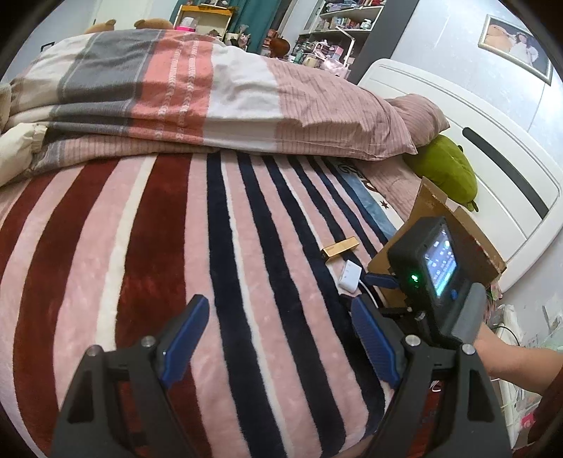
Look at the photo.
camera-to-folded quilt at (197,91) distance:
35.4 cm
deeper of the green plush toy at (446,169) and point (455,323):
The green plush toy at (446,169)
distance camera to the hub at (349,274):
31.0 cm
